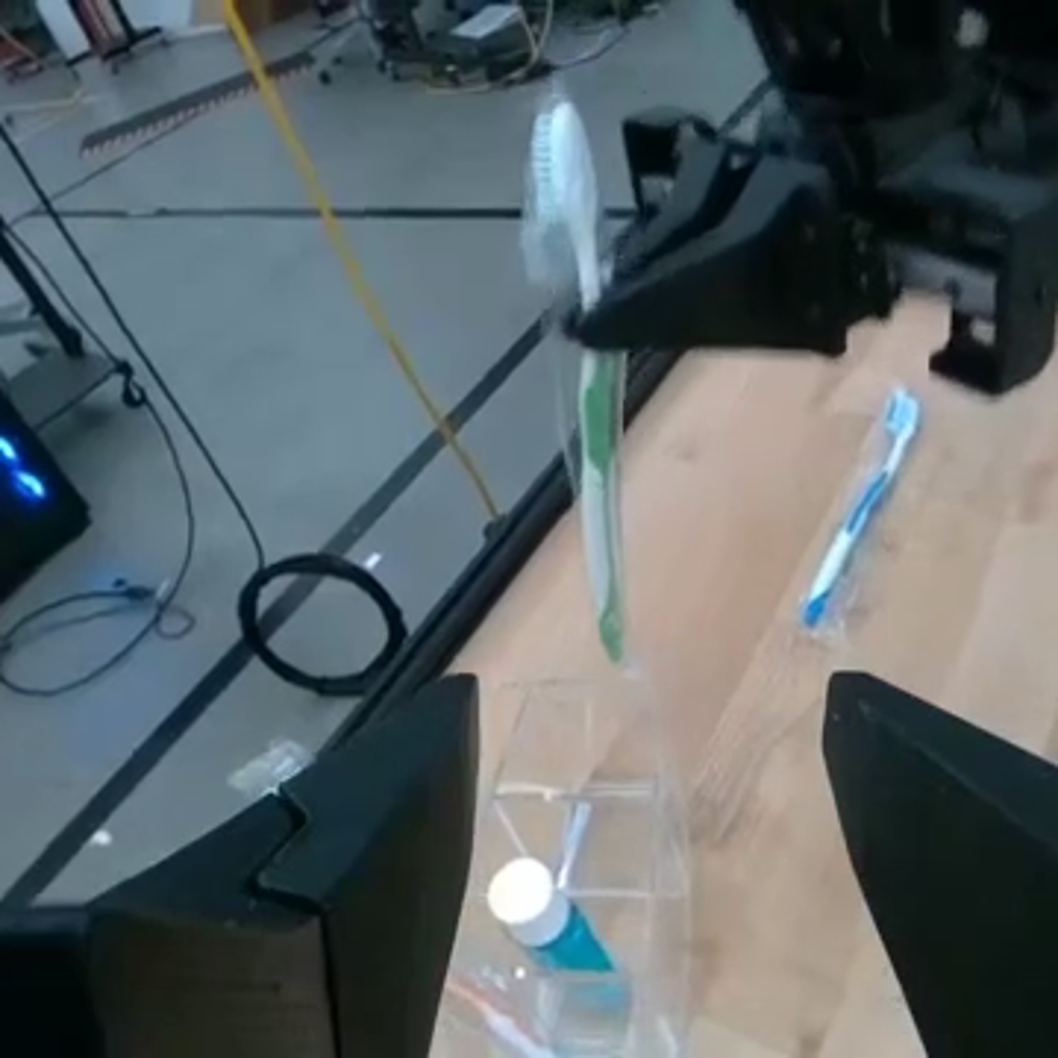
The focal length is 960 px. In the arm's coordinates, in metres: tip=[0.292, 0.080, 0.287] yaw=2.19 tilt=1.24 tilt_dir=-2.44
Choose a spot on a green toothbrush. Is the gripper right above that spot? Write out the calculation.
Green toothbrush: at (595, 386)
Spot straight below the gripper: below the image
Offset right in the image ≈ -0.015 m
Offset up in the image ≈ 0.181 m
Image right, in the arm's axes = (cos(yaw), sin(yaw)) = (cos(2.19), sin(2.19)) = (-0.580, 0.814)
Image up, in the arm's axes = (-sin(yaw), cos(yaw)) = (-0.814, -0.580)
Move = offset right · image right + offset up · image up = -0.015 · (-0.580, 0.814) + 0.181 · (-0.814, -0.580) = (-0.139, -0.117) m
Goal = tip + move = (0.292, 0.080) + (-0.139, -0.117) = (0.153, -0.037) m
Distance to move = √((-0.139)² + (-0.117)²) = 0.182 m
Lined up (within 0.02 m)? 0.182 ≥ 0.02, so no
